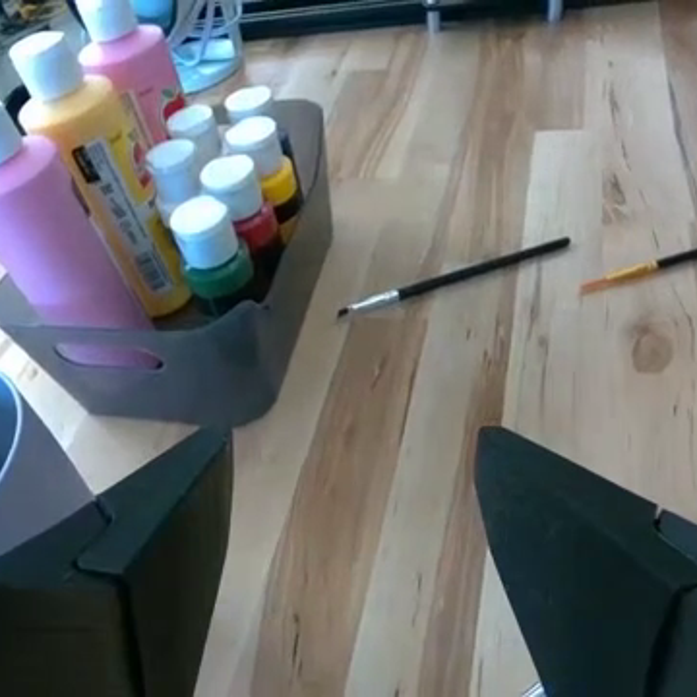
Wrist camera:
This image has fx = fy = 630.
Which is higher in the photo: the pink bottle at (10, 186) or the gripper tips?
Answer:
the pink bottle at (10, 186)
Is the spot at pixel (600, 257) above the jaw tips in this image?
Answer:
yes
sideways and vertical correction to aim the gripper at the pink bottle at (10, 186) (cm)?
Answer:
13.0 left, then 3.2 up
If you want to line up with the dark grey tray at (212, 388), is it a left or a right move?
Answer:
left
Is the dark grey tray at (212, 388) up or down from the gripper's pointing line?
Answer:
down
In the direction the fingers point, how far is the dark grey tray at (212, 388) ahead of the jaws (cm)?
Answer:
18.1
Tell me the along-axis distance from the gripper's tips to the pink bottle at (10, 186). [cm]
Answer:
17.2
